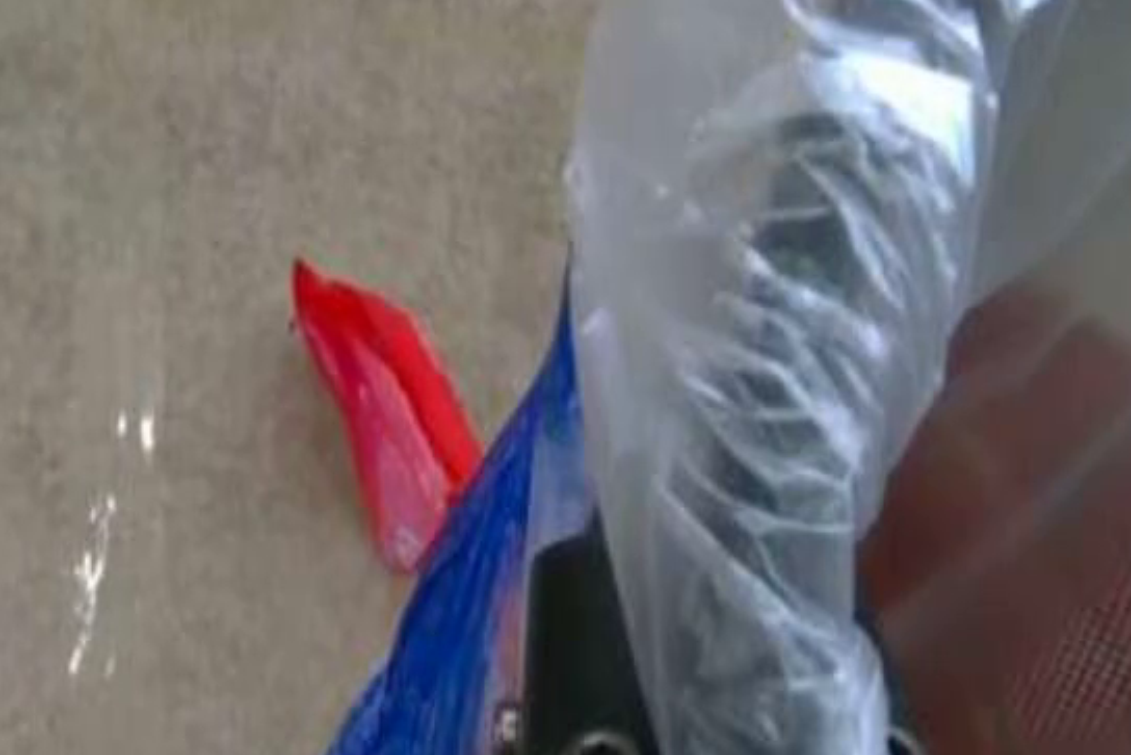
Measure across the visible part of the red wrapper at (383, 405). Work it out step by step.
True span ≈ 5.4 cm
Edge pixels: (342, 421), (449, 381)
Span in pixels = √((449 - 342)² + (421 - 381)²) = 114 px
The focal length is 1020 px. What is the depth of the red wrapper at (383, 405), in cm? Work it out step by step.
Distance from the camera = focal length · true span / span in pixels = 1020 · 5.4 / 114 = 48.3 cm
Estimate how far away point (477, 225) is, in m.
0.599
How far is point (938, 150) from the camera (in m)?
0.095
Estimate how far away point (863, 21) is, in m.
0.094
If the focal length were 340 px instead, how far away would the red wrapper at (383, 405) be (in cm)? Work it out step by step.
Distance from the camera = focal length · true span / span in pixels = 340 · 5.4 / 114 = 16.1 cm
